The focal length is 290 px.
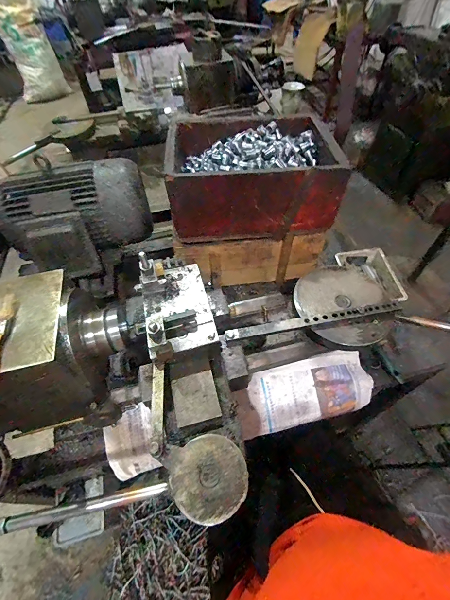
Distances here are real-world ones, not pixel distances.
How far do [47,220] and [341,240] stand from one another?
75.4 cm

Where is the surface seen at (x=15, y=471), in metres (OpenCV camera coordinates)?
(-0.388, 0.319, 0.536)

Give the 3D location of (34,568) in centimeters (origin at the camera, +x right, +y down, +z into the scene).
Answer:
(-67.2, 94.4, 101.7)

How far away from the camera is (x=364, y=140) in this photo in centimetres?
241.0

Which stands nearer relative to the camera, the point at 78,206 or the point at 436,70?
the point at 78,206

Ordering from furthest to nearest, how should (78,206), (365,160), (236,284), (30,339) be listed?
1. (365,160)
2. (236,284)
3. (78,206)
4. (30,339)

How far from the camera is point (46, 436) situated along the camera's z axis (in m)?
0.569

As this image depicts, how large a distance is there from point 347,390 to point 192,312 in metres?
0.371

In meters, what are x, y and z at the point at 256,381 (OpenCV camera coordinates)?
(0.064, 0.168, 0.593)

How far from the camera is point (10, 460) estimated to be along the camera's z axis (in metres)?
0.534

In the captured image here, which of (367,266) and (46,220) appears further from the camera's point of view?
(367,266)

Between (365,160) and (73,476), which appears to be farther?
(365,160)

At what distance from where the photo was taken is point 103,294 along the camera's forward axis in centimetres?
70.2

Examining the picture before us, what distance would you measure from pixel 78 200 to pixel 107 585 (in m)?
1.214

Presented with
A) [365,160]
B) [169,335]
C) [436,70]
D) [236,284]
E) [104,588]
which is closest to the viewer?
[169,335]

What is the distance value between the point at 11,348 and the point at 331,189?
1.922 ft

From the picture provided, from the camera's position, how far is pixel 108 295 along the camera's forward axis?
69.4cm

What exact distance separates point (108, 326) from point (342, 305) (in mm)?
428

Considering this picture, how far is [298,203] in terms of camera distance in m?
0.592

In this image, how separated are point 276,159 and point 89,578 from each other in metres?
1.397

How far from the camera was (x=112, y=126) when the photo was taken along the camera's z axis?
115.2cm

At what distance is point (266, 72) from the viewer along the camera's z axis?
1.132 m

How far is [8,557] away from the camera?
40.55 inches
